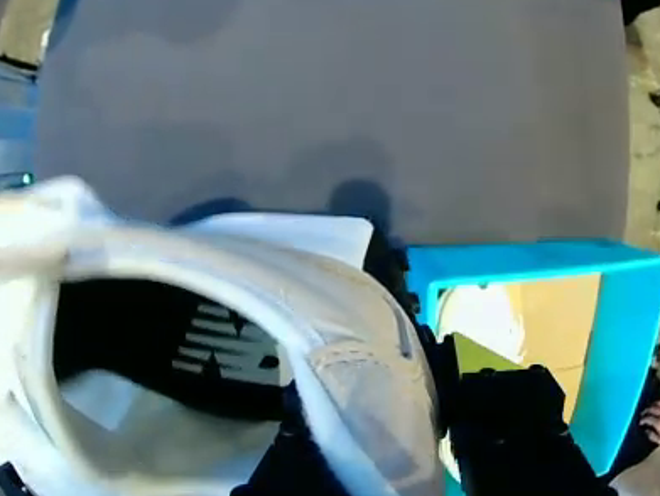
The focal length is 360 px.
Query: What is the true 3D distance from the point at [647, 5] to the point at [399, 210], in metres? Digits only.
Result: 1.22
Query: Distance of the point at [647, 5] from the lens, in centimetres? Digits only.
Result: 61
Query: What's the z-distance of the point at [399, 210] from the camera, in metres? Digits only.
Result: 0.42
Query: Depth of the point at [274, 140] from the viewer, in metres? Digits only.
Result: 0.41
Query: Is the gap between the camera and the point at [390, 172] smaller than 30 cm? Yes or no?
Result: no
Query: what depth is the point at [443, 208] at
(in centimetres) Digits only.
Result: 41
